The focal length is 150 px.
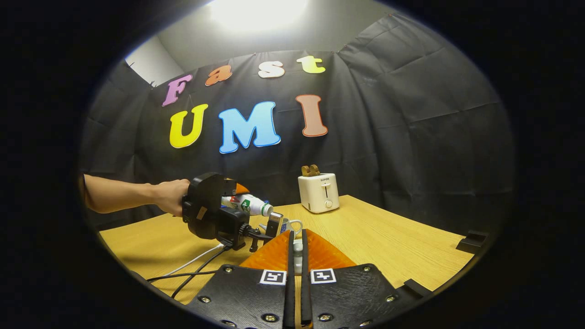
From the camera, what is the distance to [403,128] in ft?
1.719

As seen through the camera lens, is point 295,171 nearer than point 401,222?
No

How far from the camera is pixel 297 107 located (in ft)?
2.725

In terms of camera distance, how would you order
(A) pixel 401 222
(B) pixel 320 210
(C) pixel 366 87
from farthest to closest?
(C) pixel 366 87, (B) pixel 320 210, (A) pixel 401 222

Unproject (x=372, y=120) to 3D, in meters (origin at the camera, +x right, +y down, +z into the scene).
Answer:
(0.438, -0.300, 0.683)

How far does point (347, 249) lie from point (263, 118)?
0.814 m

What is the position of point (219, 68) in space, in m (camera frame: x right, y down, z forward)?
(-0.641, -0.981, 0.847)

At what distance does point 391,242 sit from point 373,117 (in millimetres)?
717

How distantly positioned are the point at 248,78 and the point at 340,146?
857 mm

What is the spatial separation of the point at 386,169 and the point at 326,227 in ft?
1.530

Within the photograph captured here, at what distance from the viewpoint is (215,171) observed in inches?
29.84

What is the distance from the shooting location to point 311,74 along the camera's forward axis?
2.878 feet

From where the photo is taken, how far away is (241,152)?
2.546ft

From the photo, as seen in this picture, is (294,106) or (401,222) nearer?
(401,222)

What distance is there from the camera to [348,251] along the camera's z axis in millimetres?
241

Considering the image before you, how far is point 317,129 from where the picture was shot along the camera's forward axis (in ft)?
2.726

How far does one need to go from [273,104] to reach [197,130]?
503 millimetres

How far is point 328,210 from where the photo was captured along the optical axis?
54.4 centimetres

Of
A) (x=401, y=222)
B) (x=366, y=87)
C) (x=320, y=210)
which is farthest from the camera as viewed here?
(x=366, y=87)

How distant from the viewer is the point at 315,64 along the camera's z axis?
35.04 inches

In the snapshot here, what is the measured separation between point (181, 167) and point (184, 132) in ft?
0.825

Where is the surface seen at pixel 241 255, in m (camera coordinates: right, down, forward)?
(-0.122, 0.231, 0.268)

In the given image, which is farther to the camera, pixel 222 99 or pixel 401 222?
pixel 222 99
